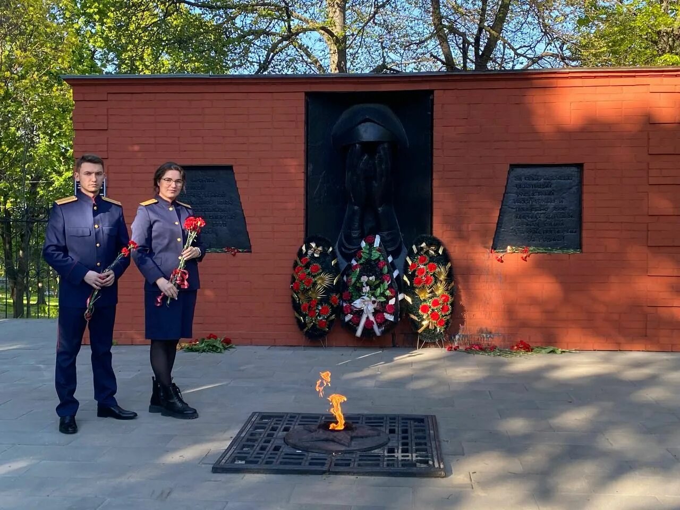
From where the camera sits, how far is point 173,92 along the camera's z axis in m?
7.73

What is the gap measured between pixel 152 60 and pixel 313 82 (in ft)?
33.1

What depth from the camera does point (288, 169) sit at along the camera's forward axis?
25.3 feet

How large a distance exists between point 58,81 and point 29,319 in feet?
27.2

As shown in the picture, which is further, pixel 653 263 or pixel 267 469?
pixel 653 263

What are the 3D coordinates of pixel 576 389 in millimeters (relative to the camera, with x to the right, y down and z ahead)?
(1947, 1106, 5609)

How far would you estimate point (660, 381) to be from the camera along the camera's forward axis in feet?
19.5

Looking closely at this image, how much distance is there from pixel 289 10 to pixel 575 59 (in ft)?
20.8

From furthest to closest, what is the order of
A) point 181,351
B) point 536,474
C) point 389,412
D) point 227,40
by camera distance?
point 227,40, point 181,351, point 389,412, point 536,474

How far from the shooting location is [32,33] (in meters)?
14.7

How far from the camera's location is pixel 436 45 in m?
16.3

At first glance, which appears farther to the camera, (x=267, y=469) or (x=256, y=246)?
(x=256, y=246)

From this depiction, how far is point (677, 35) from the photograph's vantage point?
13.1m

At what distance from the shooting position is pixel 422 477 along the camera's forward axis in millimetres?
3572

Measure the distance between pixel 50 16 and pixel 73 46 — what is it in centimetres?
103

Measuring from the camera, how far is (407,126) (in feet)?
25.4

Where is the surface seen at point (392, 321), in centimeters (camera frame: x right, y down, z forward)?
(57, 71, 735)

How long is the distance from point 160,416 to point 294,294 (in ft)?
9.69

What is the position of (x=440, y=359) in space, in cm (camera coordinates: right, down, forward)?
(102, 106, 689)

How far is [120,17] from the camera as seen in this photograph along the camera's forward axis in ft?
47.9

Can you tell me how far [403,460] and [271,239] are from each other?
170 inches

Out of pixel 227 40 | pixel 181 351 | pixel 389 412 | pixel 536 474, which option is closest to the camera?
pixel 536 474

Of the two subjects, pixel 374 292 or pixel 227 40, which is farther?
pixel 227 40
